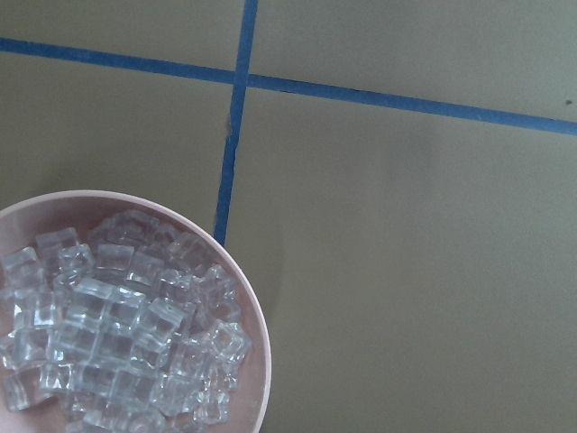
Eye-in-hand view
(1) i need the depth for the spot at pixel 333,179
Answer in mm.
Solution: approximately 332 millimeters
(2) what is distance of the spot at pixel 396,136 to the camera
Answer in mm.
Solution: approximately 332 millimeters
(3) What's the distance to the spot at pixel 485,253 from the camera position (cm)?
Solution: approximately 34 centimeters
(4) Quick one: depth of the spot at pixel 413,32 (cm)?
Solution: approximately 33 centimeters
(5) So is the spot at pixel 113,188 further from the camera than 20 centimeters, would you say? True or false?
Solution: true
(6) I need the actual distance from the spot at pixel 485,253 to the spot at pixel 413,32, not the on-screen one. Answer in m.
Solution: approximately 0.19 meters
